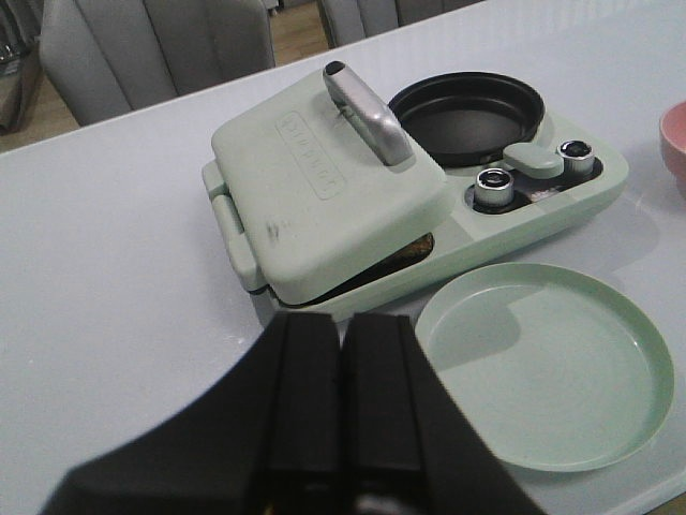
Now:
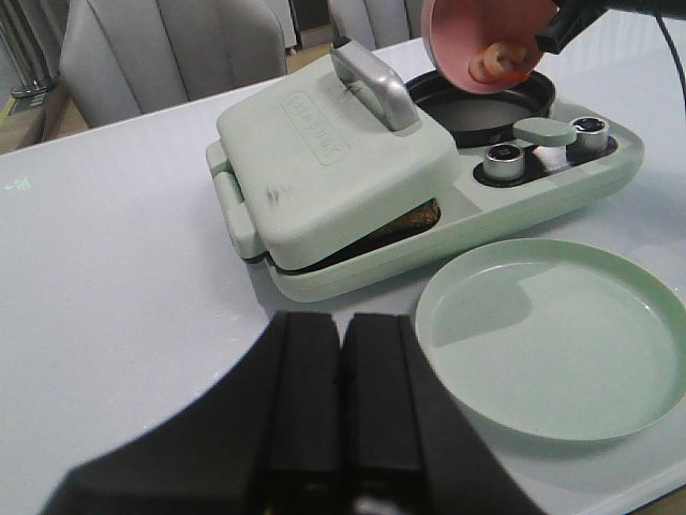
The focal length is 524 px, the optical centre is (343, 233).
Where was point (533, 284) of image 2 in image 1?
[521, 308]
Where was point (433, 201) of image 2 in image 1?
[427, 235]
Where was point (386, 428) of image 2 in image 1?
on the gripper
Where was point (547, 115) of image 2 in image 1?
[535, 133]
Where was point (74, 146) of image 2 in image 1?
[63, 148]
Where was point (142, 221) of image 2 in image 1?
[139, 234]
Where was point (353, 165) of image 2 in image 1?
[350, 201]
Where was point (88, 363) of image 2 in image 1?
[100, 389]
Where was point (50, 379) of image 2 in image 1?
[65, 406]
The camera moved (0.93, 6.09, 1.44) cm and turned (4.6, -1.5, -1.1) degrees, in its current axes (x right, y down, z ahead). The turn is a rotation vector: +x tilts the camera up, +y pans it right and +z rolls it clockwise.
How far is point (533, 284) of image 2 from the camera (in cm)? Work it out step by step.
Match in image 1: (521, 308)
Lens distortion: small
Without the rotation = (521, 308) rotated by (-4.6, 1.5, 1.1) degrees = (537, 356)
Disparity in y = 356 − 284 = 72 px
Pixels from centre = 356 − 233 = 123 px
Depth = (focal length × move down − pixels from centre × move ahead) / disparity = (524 × 6.09 − 123 × 1.44) / 72 = (3191.16 − 177.12) / 72 = 3014.04 / 72 = 41.9 cm
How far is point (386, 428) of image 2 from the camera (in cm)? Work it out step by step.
Match in image 1: it moves with the camera, so can't triangulate
Estimated depth ≈ 7.7 cm
